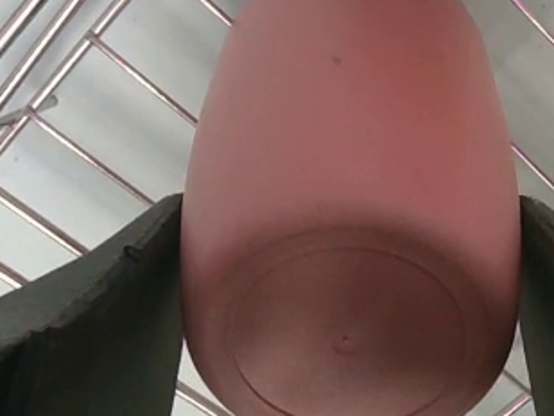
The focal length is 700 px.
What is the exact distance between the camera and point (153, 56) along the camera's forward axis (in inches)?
8.87

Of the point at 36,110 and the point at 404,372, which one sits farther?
the point at 36,110

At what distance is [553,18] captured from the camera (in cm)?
21.2

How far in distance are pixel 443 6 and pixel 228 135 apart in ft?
0.182

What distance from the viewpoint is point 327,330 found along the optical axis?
0.116 meters

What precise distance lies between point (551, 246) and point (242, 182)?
0.052m

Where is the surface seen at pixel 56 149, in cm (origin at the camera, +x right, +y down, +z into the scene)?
(-7.3, -2.0, 24.3)

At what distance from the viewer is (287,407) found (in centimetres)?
12.9

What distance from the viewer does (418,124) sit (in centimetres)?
11.7

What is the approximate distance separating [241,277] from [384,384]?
33mm

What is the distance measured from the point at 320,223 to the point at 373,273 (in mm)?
12

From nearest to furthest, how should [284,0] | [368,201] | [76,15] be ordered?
[368,201]
[284,0]
[76,15]

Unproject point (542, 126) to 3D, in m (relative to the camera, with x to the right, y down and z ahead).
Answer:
(0.090, -0.027, 0.229)

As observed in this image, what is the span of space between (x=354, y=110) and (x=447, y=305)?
0.035m

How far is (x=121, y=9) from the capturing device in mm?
219

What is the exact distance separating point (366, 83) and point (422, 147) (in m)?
0.016

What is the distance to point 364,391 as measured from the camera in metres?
0.125

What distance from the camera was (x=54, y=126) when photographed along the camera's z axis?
0.783 ft

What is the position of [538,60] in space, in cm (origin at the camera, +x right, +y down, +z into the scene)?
(8.6, -4.8, 21.9)

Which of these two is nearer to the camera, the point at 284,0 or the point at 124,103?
the point at 284,0

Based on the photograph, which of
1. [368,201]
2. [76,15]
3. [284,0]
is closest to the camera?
[368,201]

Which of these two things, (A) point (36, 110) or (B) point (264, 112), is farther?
(A) point (36, 110)

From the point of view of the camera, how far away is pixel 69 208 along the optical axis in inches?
9.96
